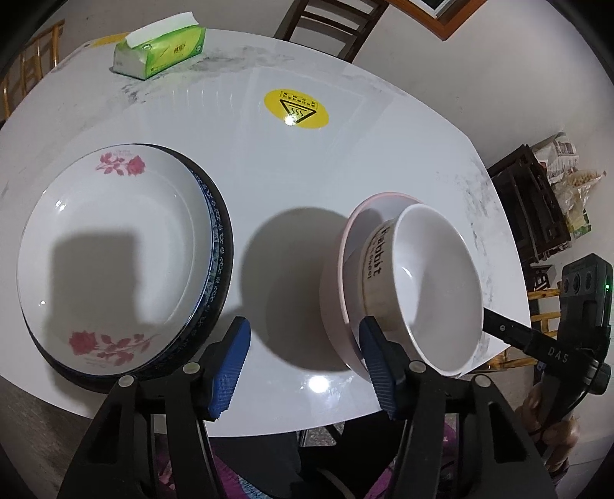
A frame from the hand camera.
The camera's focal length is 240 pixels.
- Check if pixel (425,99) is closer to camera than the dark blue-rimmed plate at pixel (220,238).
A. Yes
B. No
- B
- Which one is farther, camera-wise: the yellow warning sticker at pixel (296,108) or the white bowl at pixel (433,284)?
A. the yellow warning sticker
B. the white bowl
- A
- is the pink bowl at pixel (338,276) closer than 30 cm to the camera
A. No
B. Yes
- B
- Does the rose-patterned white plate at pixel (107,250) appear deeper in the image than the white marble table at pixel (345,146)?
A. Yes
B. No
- B
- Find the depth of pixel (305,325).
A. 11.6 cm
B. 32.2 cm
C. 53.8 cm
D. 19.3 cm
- D
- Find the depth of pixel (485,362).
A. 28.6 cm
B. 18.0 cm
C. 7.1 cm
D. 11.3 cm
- A
